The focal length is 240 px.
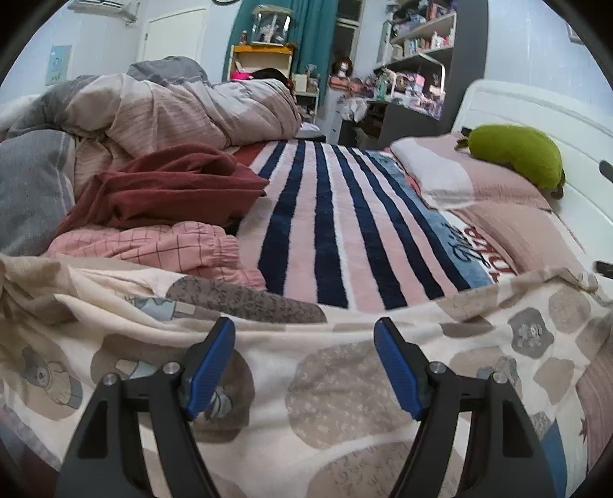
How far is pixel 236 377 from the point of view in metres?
0.12

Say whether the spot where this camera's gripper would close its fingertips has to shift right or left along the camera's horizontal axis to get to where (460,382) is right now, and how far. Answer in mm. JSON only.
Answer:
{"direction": "right", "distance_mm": 55}

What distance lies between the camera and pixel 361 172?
2.142 ft

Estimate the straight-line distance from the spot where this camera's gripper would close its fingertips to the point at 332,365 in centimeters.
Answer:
4.4

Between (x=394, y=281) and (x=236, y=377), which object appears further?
(x=394, y=281)

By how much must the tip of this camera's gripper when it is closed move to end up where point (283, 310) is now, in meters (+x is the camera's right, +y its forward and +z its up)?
(-0.014, 0.023, 0.000)

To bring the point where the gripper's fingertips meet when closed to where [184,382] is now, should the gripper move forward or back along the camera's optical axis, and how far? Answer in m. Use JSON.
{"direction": "back", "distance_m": 0.065}

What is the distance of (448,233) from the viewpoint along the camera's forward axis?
1.357 ft

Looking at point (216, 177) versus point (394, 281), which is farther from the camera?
point (394, 281)

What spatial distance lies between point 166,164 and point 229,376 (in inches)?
9.79

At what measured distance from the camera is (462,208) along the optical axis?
491 millimetres

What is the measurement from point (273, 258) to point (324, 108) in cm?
260.2

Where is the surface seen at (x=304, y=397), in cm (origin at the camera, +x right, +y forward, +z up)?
(0.0, 13.4, -9.0)

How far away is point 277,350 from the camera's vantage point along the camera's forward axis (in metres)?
0.14

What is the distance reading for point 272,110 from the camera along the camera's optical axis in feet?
2.29

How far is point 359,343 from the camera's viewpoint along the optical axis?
0.515 feet

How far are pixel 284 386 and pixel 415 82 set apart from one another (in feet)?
6.80

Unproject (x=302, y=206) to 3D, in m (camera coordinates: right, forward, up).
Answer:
(-0.004, 0.407, 0.091)

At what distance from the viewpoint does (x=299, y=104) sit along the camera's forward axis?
208.6cm

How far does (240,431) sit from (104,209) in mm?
263

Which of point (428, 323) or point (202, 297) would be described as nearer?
point (202, 297)

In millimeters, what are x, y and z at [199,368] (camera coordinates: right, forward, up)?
(-38, 72, -40)

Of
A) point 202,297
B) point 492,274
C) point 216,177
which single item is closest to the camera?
point 202,297

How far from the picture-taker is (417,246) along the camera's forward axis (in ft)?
1.16

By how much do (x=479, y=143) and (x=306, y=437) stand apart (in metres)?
0.85

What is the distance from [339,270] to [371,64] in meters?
2.84

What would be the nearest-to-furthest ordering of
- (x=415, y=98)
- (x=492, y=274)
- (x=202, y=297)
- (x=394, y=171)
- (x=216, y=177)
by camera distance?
(x=202, y=297) → (x=216, y=177) → (x=492, y=274) → (x=394, y=171) → (x=415, y=98)
